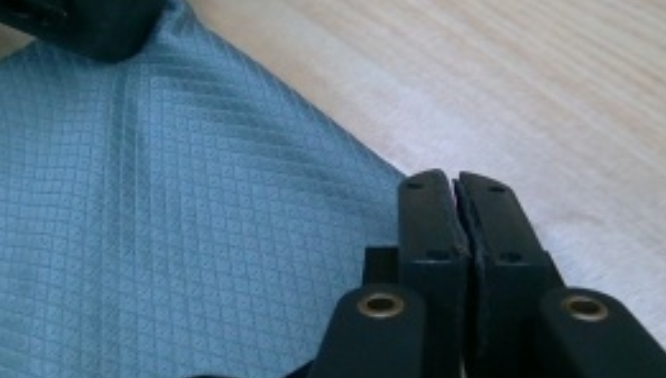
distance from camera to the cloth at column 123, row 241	0.106 m
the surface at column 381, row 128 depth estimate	0.129 m
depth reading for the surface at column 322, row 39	0.145 m
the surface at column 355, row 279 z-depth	0.097 m
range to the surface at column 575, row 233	0.110 m
